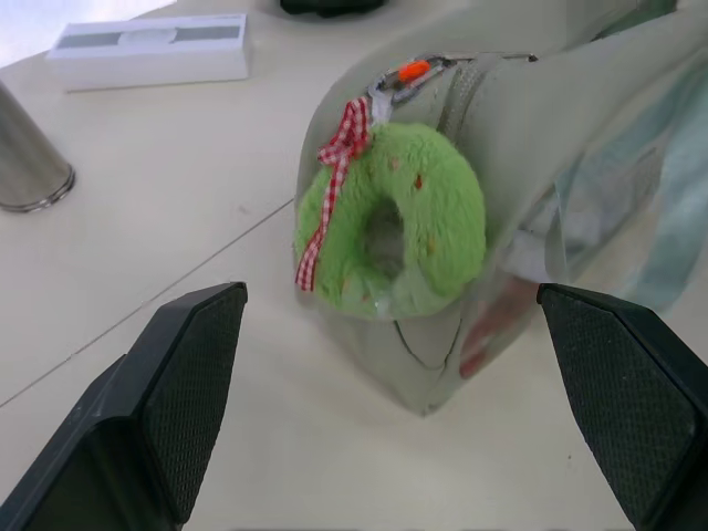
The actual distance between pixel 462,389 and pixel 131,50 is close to 16.2 inches.
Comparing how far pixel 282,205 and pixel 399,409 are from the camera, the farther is pixel 282,205.
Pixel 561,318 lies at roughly 3.7 inches from the camera.
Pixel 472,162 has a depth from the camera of 5.2 inches.
